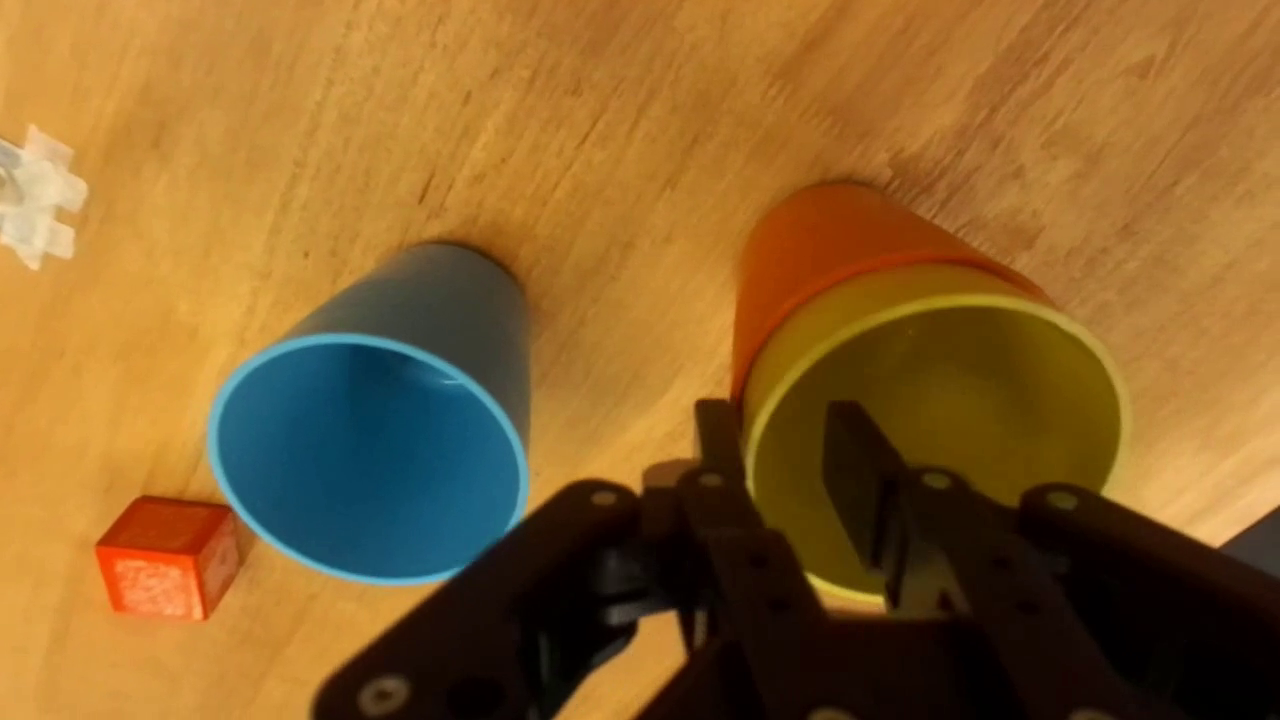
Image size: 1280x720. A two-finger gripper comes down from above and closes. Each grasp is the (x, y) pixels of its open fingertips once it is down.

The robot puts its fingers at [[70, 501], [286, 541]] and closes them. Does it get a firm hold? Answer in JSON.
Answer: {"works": true}

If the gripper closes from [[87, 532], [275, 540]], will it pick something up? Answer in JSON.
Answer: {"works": true}

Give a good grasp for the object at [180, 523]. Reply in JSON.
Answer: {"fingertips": [[78, 528], [287, 568]]}

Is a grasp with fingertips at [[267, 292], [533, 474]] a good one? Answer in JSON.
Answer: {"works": true}

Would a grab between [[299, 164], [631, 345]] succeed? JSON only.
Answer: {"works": false, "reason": "slips"}

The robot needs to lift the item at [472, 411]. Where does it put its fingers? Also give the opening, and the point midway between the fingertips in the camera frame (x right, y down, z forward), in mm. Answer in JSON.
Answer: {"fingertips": [[239, 324], [545, 468]], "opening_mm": 90, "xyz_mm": [-67, 10, 204]}

